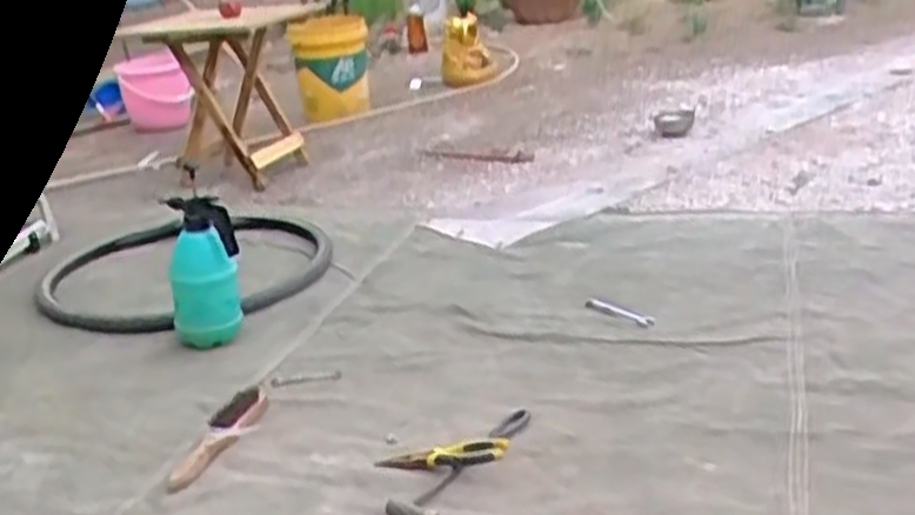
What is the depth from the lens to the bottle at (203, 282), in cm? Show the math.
Edge pixels: (198, 196), (210, 348)
Actual size across the view: about 28.2 cm
Apparent size = sqrt((210 - 198)^2 + (348 - 196)^2) = 152 px
Focal length: about 940 px
Distance = focal length * actual size / apparent size = 940 * 28.2 / 152 = 174.4 cm
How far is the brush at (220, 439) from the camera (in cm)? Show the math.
Edge pixels: (166, 488), (266, 392)
Actual size across the view: about 21.3 cm
Apparent size = sqrt((266 - 166)^2 + (488 - 392)^2) = 139 px
Distance = focal length * actual size / apparent size = 940 * 21.3 / 139 = 144.0 cm
